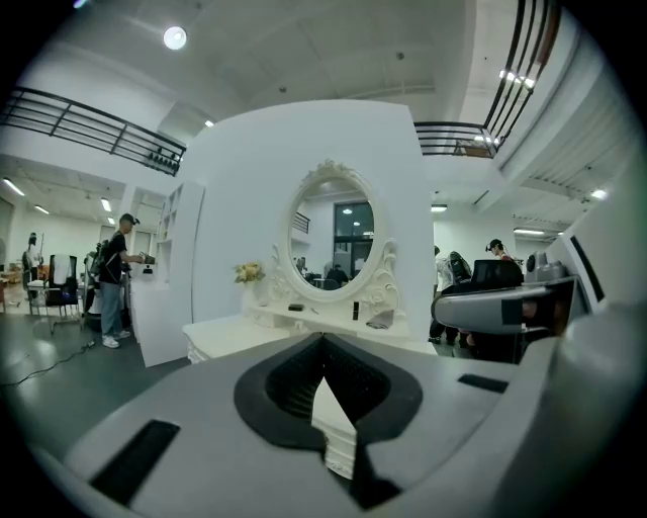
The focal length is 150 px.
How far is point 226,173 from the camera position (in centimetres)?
122.7

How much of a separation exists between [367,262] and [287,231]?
452 millimetres

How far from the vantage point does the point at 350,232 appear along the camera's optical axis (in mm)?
699

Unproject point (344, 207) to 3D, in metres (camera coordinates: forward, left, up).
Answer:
(0.722, -0.104, 0.250)

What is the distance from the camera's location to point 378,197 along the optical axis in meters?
0.638

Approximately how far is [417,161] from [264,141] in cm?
116.6

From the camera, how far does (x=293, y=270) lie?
2.535 ft

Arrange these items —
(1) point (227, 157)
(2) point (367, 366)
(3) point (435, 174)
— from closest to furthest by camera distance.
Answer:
1. (2) point (367, 366)
2. (1) point (227, 157)
3. (3) point (435, 174)

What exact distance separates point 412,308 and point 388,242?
0.286 m

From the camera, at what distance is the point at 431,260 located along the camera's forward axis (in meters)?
0.539

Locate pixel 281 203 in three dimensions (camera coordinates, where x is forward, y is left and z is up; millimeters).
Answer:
(876, 251, 333)

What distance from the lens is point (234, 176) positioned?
3.801 feet

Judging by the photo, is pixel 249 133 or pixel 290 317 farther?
pixel 249 133

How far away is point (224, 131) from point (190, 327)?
235.5 centimetres

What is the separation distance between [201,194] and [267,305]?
156.7 centimetres

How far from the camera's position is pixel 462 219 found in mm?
2066

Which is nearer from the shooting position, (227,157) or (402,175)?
(402,175)

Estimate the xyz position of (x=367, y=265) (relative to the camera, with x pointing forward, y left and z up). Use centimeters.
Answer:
(60.6, -18.1, -2.7)

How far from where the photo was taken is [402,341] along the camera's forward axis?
43.4cm

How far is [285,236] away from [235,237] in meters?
0.527

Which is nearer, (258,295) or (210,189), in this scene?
(258,295)

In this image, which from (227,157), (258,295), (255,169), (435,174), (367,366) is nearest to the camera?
(367,366)

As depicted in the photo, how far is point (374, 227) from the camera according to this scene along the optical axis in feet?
2.016
